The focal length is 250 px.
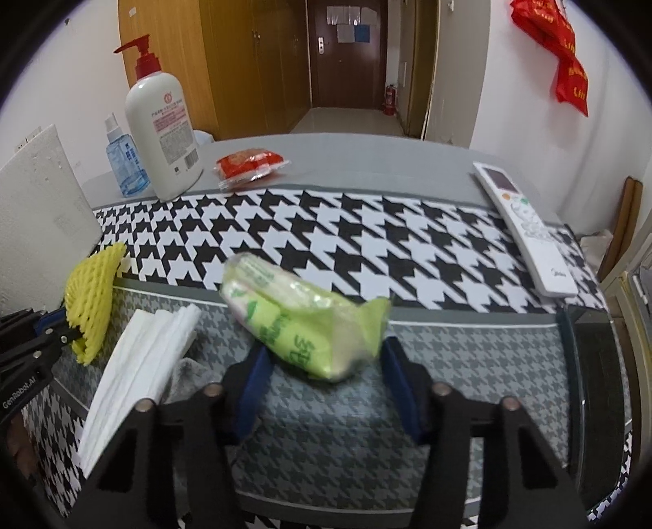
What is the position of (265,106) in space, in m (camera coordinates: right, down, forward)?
(-0.484, -1.349, 1.594)

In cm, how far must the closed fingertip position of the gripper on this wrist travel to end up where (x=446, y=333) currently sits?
6.9

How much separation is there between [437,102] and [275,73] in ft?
4.534

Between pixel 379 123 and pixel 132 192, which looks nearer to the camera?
pixel 132 192

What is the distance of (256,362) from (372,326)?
0.168ft

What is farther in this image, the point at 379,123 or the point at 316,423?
the point at 379,123

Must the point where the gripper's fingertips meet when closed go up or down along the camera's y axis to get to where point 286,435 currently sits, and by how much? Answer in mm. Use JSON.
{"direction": "down", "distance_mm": 39}

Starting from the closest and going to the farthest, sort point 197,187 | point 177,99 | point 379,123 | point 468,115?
point 177,99 → point 197,187 → point 468,115 → point 379,123

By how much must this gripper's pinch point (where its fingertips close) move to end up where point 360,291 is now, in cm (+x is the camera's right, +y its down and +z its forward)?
(2.0, -2.8, 2.3)

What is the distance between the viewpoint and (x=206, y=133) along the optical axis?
1080mm

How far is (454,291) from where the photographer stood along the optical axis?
0.149 metres

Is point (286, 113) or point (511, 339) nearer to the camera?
point (511, 339)

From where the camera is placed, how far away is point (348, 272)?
0.528 feet

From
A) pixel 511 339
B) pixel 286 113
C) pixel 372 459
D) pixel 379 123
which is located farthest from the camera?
pixel 379 123

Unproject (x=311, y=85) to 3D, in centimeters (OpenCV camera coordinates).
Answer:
(-20.9, -268.5, 274.2)

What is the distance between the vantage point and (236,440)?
6.4 cm

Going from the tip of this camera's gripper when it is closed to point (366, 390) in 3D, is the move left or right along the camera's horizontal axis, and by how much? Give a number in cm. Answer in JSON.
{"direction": "right", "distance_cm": 1.9}

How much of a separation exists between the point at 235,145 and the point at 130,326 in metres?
0.296

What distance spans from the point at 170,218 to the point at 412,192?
0.240 m

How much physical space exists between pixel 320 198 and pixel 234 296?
13.5 cm

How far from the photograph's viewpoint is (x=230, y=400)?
74 mm

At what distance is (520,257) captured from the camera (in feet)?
0.548

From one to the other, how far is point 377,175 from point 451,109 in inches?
52.14

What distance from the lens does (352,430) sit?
102 millimetres

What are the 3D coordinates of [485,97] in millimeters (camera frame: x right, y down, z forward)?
(682, -769, 691)

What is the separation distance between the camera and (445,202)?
21.1 centimetres

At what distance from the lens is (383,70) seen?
2.437 m
